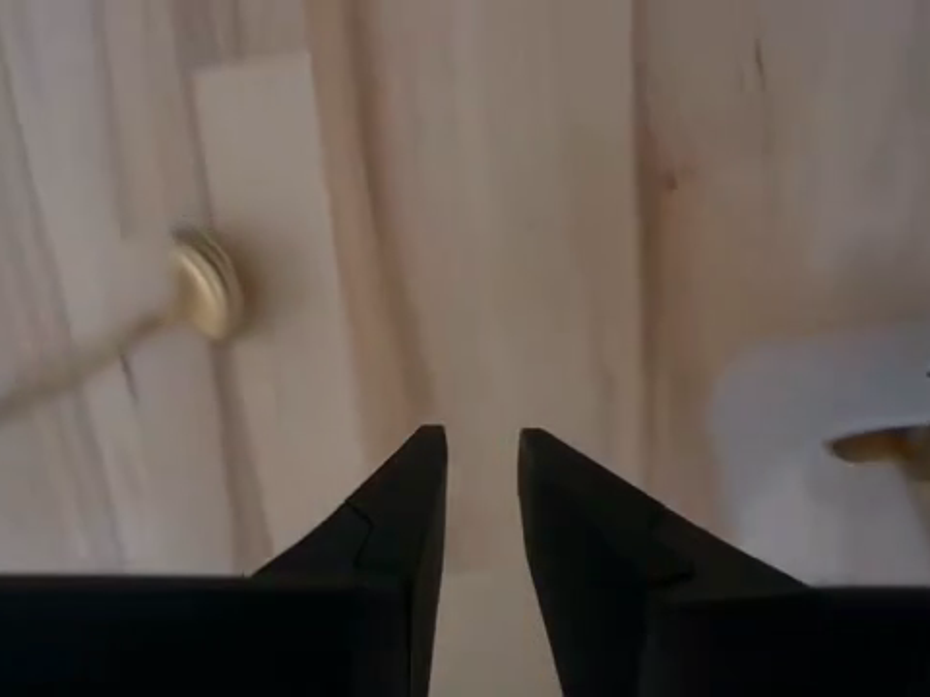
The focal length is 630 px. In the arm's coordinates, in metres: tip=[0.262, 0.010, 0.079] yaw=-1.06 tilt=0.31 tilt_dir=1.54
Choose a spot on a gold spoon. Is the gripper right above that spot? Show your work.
Gold spoon: at (208, 303)
Where the gripper would land: (547, 360)
Error right in the image ≈ -0.115 m
Error up in the image ≈ 0.016 m
Image right, in the arm's axes = (cos(yaw), sin(yaw)) = (cos(-1.06), sin(-1.06)) = (0.489, -0.872)
Image up, in the arm's axes = (-sin(yaw), cos(yaw)) = (0.872, 0.489)
Move = error right * image right + error up * image up = -0.115 * (0.489, -0.872) + 0.016 * (0.872, 0.489) = (-0.042, 0.108) m
Goal = tip + move = (0.262, 0.010) + (-0.042, 0.108) = (0.220, 0.118) m
Distance to move = sqrt((-0.042)^2 + 0.108^2) = 0.116 m
Lined up (within 0.02 m)? 0.116 >= 0.02, so no
